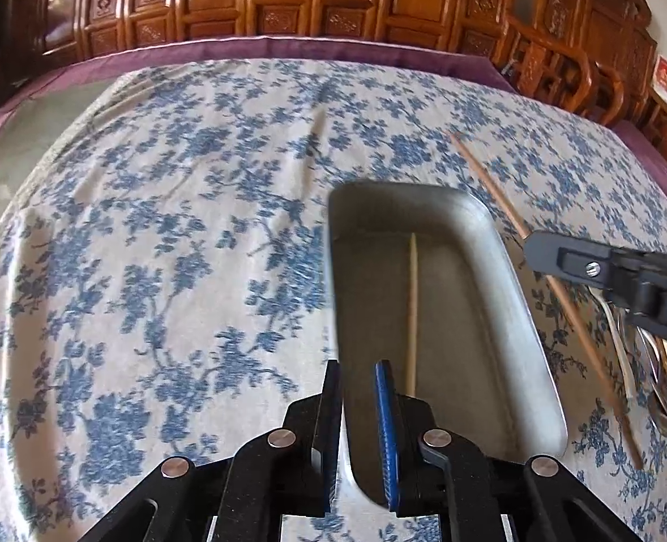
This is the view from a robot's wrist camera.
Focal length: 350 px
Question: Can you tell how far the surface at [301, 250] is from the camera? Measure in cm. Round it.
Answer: 27

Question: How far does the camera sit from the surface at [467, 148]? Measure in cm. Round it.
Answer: 40

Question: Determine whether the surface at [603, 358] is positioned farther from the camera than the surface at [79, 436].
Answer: yes

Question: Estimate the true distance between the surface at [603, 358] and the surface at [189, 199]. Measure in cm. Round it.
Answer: 40

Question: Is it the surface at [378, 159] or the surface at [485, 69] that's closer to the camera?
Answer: surface at [378, 159]

